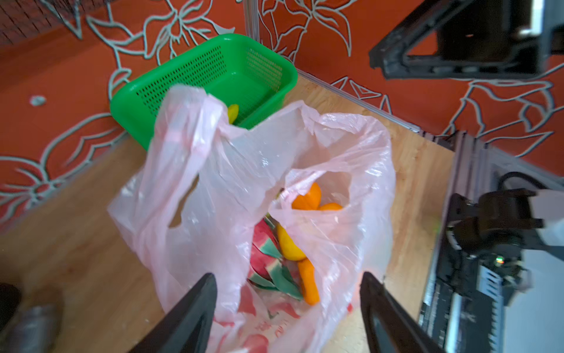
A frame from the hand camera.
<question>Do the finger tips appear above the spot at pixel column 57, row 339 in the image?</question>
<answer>yes</answer>
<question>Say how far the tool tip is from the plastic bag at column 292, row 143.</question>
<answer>20.9 cm</answer>
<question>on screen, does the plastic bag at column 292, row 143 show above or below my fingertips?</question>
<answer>above</answer>
